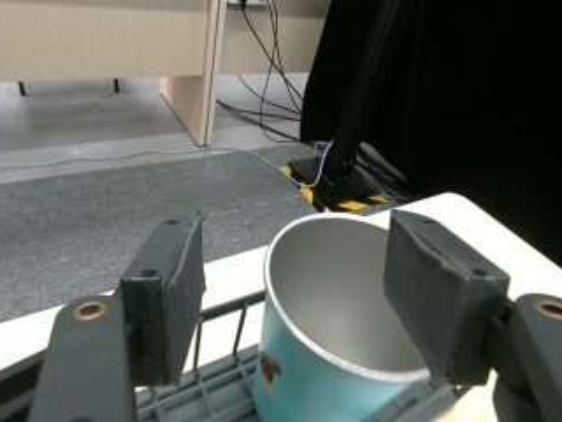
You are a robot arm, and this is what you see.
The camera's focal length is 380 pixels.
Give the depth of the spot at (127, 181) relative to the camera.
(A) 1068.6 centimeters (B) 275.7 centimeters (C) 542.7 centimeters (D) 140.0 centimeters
(D) 140.0 centimeters

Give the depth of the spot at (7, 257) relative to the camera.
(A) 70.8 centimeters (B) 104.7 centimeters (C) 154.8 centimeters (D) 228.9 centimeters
(B) 104.7 centimeters

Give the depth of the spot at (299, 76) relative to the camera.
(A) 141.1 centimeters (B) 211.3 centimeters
(B) 211.3 centimeters

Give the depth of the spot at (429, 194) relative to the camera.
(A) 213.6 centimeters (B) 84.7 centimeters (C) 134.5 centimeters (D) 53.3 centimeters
(C) 134.5 centimeters

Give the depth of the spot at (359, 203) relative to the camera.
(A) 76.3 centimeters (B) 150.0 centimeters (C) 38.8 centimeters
(B) 150.0 centimeters

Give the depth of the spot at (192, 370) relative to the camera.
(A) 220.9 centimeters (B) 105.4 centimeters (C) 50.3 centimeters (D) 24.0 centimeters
(D) 24.0 centimeters

